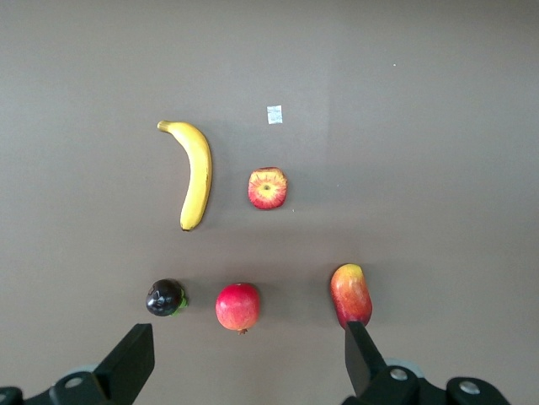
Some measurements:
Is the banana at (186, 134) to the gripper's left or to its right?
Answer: left
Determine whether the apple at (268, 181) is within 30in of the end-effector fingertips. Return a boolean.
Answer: true
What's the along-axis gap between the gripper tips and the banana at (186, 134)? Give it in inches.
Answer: 15.3in
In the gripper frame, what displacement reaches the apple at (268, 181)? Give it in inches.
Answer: right by 0.1in, up by 2.7in, forward by 14.1in
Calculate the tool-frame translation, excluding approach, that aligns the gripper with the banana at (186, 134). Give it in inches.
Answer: left by 5.2in, up by 5.8in
